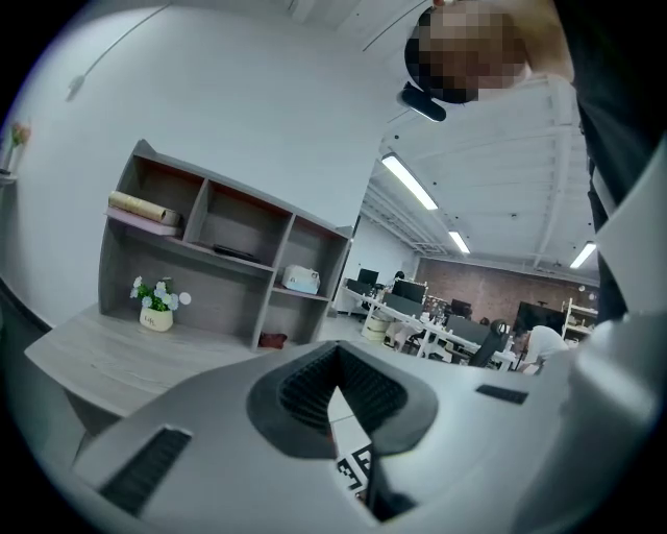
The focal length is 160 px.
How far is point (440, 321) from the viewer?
2013mm

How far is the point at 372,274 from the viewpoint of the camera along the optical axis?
3248 mm

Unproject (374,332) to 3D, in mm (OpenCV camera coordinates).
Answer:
(762, 1213, 2702)

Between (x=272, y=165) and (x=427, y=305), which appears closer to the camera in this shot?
(x=272, y=165)

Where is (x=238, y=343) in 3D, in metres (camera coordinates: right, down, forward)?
(-0.366, 0.298, 0.511)

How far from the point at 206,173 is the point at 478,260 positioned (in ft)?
17.893

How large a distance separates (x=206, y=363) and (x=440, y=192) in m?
3.145

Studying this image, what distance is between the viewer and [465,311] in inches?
89.58

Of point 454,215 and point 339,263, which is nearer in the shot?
point 339,263

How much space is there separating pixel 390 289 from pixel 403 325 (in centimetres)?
72.4

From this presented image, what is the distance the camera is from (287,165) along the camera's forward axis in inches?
21.98

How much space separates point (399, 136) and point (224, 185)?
198.0 centimetres

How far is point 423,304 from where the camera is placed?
6.986 ft

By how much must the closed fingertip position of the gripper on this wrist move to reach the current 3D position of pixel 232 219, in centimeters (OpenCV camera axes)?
(-37.9, -22.8, 39.8)

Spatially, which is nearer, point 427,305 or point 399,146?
point 399,146

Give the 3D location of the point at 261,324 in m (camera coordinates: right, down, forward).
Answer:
(-0.256, 0.207, 0.506)

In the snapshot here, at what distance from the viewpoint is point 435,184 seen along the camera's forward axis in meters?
1.986

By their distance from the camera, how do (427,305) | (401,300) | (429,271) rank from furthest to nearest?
1. (429,271)
2. (401,300)
3. (427,305)

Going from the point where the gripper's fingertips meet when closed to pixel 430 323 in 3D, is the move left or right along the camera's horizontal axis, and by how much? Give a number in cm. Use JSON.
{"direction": "right", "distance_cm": 135.8}

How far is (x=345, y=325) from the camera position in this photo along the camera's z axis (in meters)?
3.094

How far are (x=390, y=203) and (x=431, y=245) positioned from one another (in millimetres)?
2154

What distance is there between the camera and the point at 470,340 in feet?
4.533

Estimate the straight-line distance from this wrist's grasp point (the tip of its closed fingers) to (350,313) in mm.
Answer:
3944

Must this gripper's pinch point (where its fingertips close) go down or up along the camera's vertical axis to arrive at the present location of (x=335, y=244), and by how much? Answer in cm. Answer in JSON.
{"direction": "up", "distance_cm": 15.3}

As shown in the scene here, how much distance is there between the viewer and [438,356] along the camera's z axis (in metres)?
1.906

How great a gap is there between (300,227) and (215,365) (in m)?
0.586

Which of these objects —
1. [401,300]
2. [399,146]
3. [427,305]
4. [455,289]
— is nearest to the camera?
[399,146]
